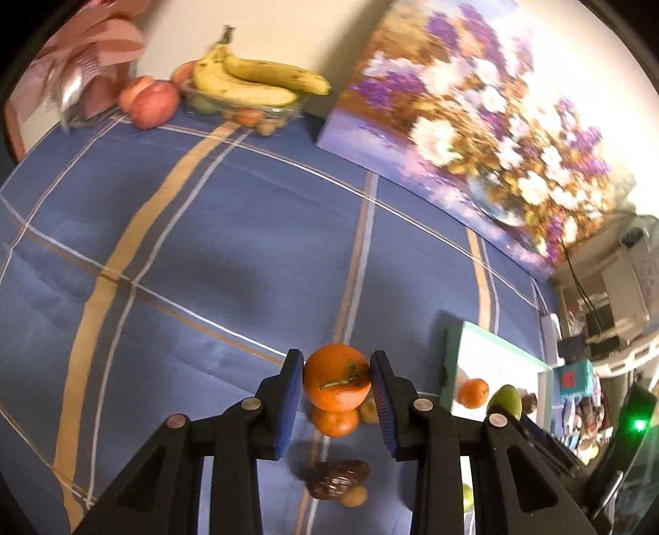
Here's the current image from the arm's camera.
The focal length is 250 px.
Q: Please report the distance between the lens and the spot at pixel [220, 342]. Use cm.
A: 18.6
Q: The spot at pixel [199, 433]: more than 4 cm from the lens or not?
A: yep
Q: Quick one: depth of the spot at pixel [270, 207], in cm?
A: 25.1
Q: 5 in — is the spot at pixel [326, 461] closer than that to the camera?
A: nope
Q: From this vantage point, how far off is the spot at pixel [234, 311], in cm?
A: 20.0
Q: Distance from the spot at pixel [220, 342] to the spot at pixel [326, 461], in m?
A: 0.134
